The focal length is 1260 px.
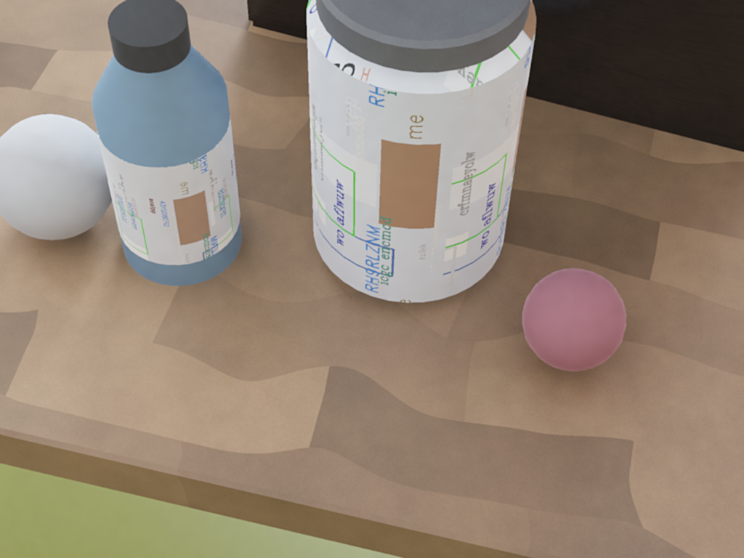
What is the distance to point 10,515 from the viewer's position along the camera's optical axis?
1305 millimetres

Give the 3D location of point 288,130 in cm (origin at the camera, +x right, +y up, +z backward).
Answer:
(-4.1, 7.3, -61.9)

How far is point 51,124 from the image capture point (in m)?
0.54

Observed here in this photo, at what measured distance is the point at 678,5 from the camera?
56.4cm

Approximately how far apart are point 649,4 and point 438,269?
159mm

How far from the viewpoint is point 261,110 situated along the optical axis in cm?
62.8

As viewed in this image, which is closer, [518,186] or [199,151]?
[199,151]

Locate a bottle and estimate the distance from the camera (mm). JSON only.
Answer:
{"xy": [167, 147], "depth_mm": 490}

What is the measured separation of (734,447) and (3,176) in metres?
0.33

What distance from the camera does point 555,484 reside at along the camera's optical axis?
0.50 meters

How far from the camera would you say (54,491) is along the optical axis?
1323mm

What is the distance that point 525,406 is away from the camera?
1.714 ft

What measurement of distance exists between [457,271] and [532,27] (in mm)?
115

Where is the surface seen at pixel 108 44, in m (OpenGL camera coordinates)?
(-0.137, 0.122, -0.656)

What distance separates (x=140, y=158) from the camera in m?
0.49

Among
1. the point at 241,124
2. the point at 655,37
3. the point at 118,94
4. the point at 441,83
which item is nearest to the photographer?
the point at 441,83

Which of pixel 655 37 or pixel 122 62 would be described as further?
pixel 655 37

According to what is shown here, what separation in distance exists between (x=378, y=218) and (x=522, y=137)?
140 millimetres
